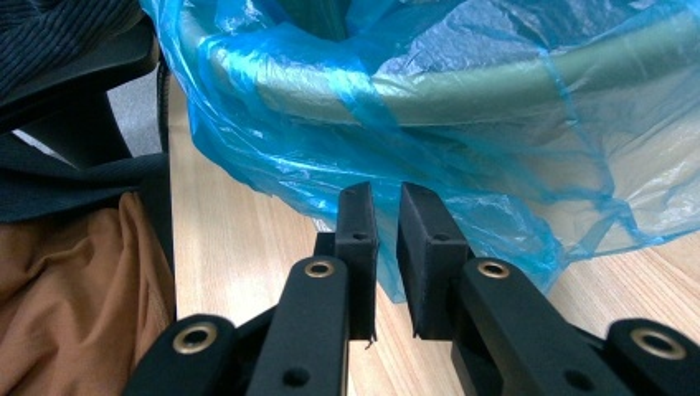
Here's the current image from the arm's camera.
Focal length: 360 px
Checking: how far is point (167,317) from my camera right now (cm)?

Somewhere near 29.0 cm.

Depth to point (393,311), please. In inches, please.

About 9.7 in.

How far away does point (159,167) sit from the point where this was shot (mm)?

403 mm or so.

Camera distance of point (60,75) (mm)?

I'd say 361 mm.

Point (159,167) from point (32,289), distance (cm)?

My estimate is 16.3 cm.

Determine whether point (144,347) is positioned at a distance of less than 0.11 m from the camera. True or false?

False.

